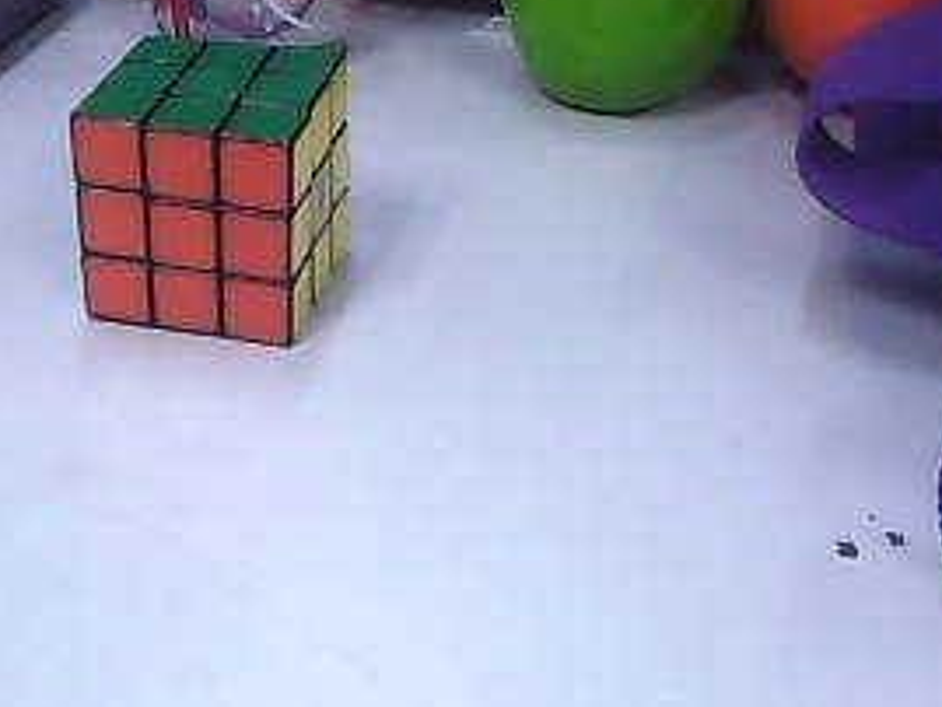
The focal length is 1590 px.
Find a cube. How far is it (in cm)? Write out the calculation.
Pixel: (208, 145)
Edge pixels: (210, 43), (210, 334)
Apparent span = 334 - 43 = 291 px
Real span: about 7.6 cm
Depth = focal length * real span / apparent span = 1590 * 7.6 / 291 = 41.5 cm
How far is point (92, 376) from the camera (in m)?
0.404
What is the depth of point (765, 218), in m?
0.472
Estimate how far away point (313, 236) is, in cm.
41.1
